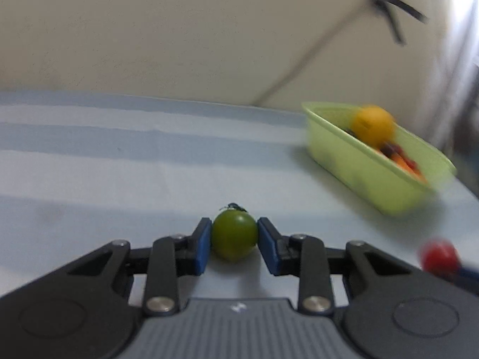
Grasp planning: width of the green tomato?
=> 0.028 m.
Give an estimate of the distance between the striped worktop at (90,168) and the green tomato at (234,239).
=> 0.145 m.
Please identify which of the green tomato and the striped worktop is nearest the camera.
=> The green tomato.
